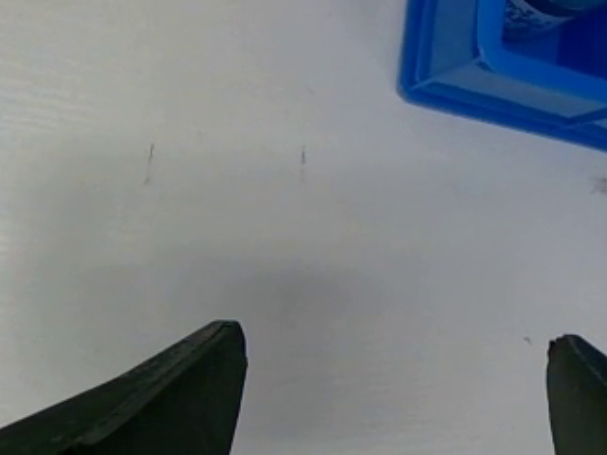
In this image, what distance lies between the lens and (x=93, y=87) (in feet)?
1.007

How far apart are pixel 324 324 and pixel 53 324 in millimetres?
110

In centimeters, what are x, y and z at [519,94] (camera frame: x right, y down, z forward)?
(9.5, -5.9, 31.9)

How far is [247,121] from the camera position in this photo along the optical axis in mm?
325

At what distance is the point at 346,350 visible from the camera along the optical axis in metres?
0.336

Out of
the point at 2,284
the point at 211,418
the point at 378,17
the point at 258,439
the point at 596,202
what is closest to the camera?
the point at 211,418

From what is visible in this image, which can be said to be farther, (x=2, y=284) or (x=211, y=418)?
(x=2, y=284)

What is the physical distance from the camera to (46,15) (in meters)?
0.303

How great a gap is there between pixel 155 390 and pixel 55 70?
0.224m

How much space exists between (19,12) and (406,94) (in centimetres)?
16.0

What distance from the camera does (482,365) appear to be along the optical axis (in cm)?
35.7

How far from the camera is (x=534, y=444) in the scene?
0.365m

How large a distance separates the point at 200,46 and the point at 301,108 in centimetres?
4.9

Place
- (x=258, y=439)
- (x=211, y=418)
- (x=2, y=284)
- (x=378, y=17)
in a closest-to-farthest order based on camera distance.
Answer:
(x=211, y=418)
(x=2, y=284)
(x=258, y=439)
(x=378, y=17)

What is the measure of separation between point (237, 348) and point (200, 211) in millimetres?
172

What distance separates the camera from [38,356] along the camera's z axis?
0.299m

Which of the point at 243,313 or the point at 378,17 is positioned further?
the point at 378,17

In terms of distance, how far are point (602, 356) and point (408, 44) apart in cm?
25.1

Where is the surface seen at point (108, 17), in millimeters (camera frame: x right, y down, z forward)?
(-76, -82, 309)

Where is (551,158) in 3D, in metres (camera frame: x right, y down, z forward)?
(0.129, -0.036, 0.372)

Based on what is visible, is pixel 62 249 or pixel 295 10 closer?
pixel 62 249

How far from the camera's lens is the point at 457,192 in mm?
355

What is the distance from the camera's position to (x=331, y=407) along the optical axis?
333 mm
